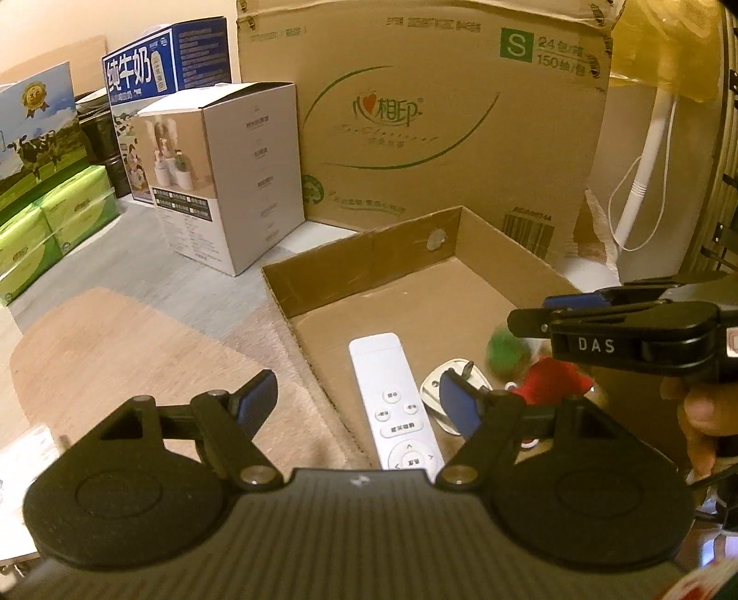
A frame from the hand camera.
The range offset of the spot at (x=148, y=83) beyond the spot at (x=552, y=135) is 8.3cm.
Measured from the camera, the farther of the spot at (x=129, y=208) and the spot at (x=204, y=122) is the spot at (x=129, y=208).
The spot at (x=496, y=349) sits 24.4cm from the camera.
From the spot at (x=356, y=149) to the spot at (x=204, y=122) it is 16.5cm.
